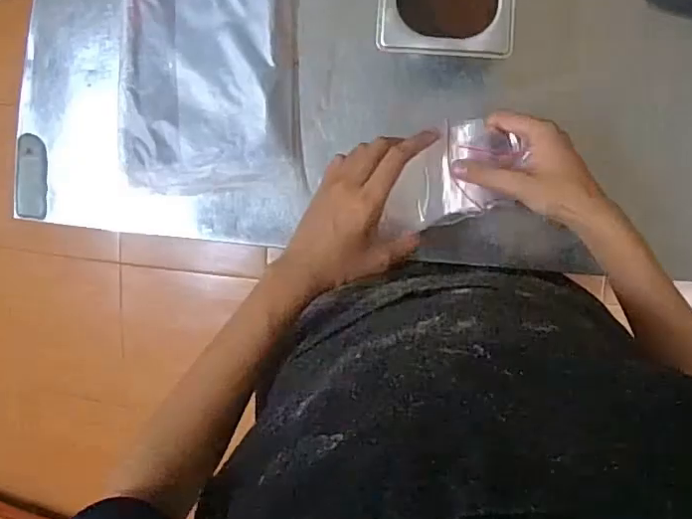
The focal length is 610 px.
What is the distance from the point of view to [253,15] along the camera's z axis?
0.56 m

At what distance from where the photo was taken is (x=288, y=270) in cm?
48.5

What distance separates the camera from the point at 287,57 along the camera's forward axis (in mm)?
575

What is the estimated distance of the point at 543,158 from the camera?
487 millimetres

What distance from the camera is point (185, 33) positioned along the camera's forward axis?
0.57 meters

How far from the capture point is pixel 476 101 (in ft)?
1.90

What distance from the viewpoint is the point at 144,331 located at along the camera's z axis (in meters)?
1.53

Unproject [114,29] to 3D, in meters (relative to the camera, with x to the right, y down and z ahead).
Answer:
(-0.255, -0.238, 0.590)

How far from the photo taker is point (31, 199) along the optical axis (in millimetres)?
651

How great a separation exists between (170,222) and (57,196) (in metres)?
0.15

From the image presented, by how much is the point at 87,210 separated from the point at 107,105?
4.59 inches

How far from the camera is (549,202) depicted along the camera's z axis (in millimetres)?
478

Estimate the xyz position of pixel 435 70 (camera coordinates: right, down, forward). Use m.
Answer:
(0.085, -0.184, 0.572)

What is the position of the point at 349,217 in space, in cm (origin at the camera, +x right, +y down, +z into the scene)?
(0.3, -3.3, 48.3)
